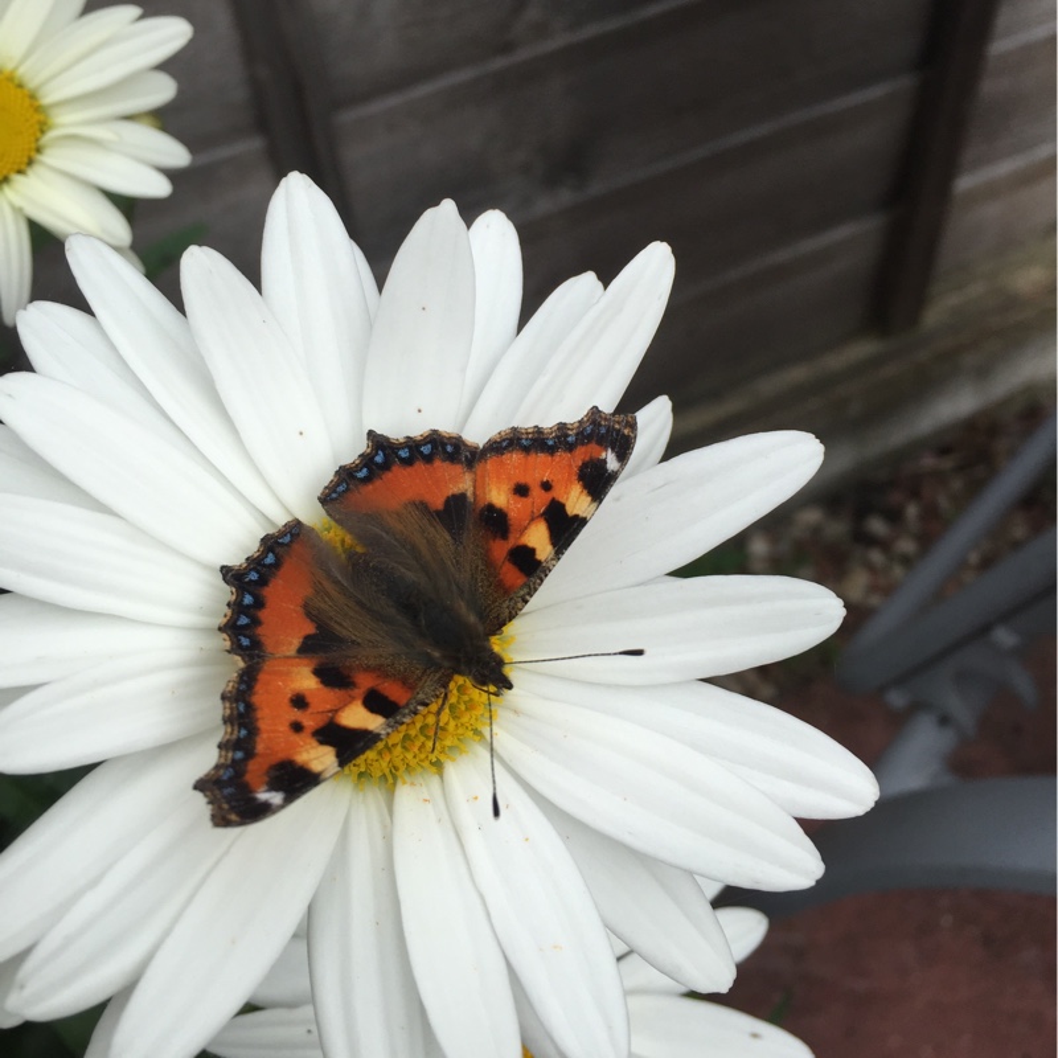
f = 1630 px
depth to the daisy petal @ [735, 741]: 0.14 m
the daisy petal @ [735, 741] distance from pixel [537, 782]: 0.02 m
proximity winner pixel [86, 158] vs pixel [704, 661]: pixel [704, 661]
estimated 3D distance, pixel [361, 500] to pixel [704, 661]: 0.03 m
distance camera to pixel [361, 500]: 0.14 m
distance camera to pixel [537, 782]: 0.15 m
